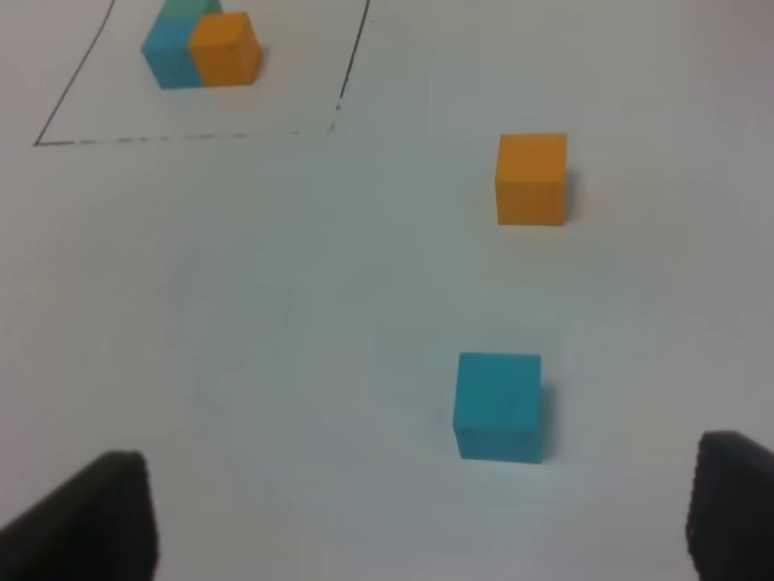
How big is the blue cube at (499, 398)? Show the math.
Real size: about 5.4 cm
Opposite edges: (497, 460), (501, 354)
Size in the image = sqrt((501 - 497)^2 + (460 - 354)^2) = 106 px
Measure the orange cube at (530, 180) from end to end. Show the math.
Real size: about 5.6 cm
Opposite edges: (530, 133), (530, 224)
Size in the image = 224 - 133 = 91 px
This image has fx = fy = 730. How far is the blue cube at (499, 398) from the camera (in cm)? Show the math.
Distance = focal length * real size / size in the image = 730 * 5.4 / 106 = 37.2 cm
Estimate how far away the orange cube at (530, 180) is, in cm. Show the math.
Distance = focal length * real size / size in the image = 730 * 5.6 / 91 = 44.9 cm
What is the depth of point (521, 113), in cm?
53.3
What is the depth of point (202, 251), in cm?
50.9
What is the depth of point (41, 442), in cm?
43.6
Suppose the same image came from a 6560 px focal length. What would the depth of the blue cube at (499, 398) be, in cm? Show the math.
Distance = focal length * real size / size in the image = 6560 * 5.4 / 106 = 334.2 cm
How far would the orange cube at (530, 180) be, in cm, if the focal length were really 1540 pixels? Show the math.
Distance = focal length * real size / size in the image = 1540 * 5.6 / 91 = 94.8 cm
